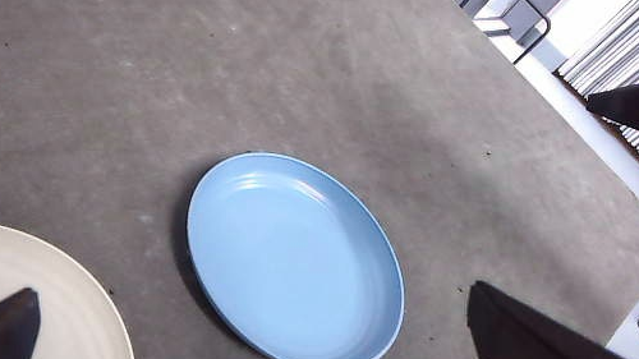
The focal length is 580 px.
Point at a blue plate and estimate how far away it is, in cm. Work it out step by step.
Location: (294, 261)
Edges: (205, 174), (384, 353)
Span in the image = sqrt((384 - 205)**2 + (353 - 174)**2) = 253 px
Real span ~ 19.7 cm
Depth = focal length * real span / span in the image = 580 * 19.7 / 253 = 45.2 cm
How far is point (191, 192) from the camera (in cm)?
49.1
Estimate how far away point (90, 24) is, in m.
0.56
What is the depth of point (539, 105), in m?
0.95
